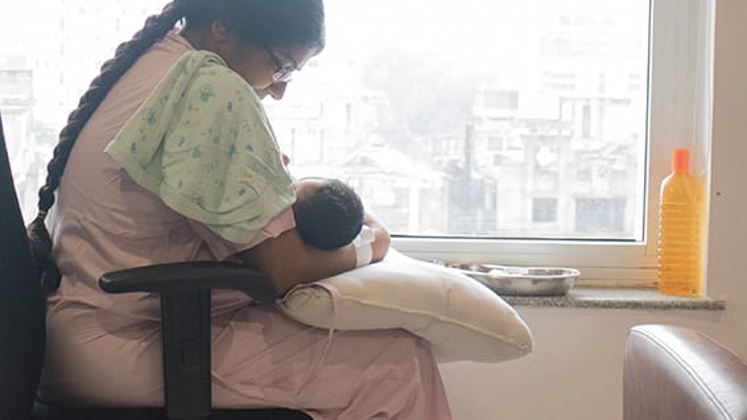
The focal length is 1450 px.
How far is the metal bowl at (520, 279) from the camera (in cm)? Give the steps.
Edges: (462, 272), (578, 276)
Actual size ≈ 23.1 cm
Apparent size = √((578 − 462)² + (276 − 272)²) = 116 px
Distance = focal length × actual size ÷ apparent size = 1450 × 23.1 ÷ 116 = 288.8 cm
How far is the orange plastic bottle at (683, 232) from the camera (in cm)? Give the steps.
Edges: (682, 147), (678, 297)
Actual size ≈ 30.4 cm
Apparent size = √((682 − 678)² + (297 − 147)²) = 150 px
Distance = focal length × actual size ÷ apparent size = 1450 × 30.4 ÷ 150 = 293.9 cm
